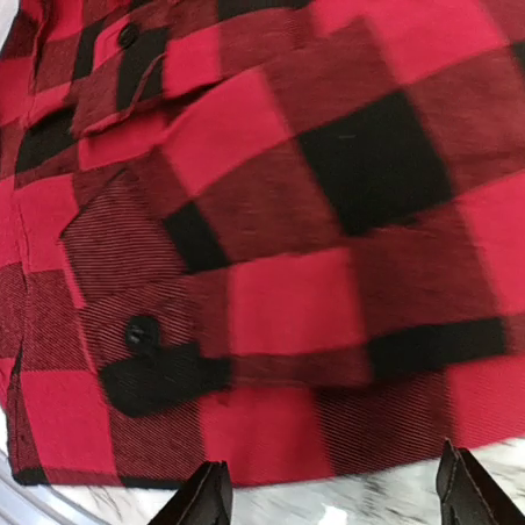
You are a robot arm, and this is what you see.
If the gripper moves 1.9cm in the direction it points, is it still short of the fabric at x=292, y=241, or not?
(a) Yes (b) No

(a) Yes

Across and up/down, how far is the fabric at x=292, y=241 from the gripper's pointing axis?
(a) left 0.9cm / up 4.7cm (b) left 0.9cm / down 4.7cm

(a) left 0.9cm / up 4.7cm

